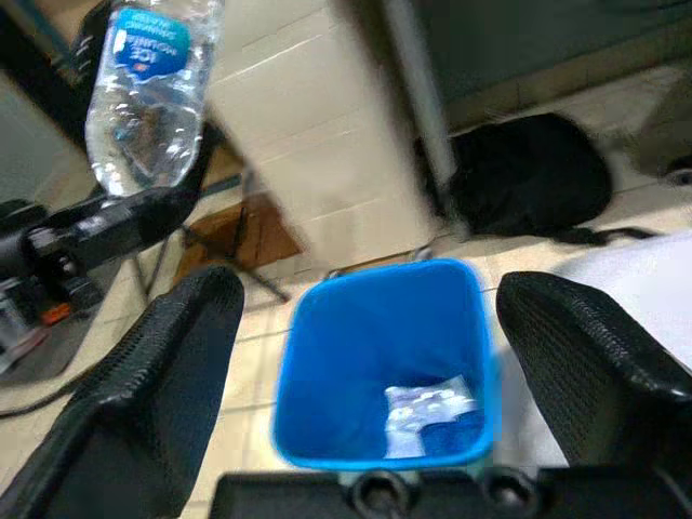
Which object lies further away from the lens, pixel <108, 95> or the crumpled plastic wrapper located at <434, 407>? crumpled plastic wrapper located at <434, 407>
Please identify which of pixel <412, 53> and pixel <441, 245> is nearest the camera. pixel <412, 53>
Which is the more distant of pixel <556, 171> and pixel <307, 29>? pixel <556, 171>
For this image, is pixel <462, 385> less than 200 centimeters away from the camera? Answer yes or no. Yes
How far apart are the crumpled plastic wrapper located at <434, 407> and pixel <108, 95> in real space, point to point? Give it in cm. 69.9
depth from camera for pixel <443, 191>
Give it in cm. 91.7
